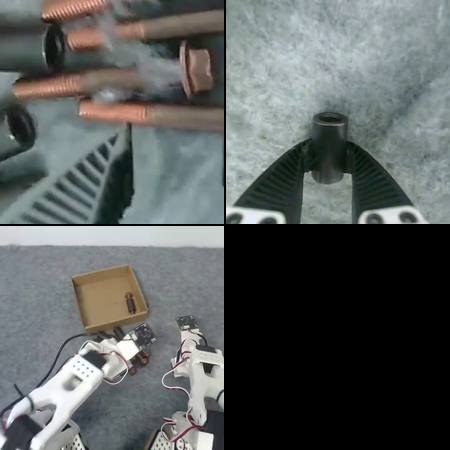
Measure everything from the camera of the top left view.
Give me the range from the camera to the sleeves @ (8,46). Approx. 6.5 inches.
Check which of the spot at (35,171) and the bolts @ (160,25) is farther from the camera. The spot at (35,171).
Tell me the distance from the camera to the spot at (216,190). Approx. 6.2 inches.
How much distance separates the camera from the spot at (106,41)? Approx. 6.3 inches.
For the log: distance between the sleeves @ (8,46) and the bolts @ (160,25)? Approx. 2.1 inches.
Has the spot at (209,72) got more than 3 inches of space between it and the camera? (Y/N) Y.
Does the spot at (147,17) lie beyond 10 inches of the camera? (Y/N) N.
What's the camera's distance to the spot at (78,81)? Approx. 6.4 inches.
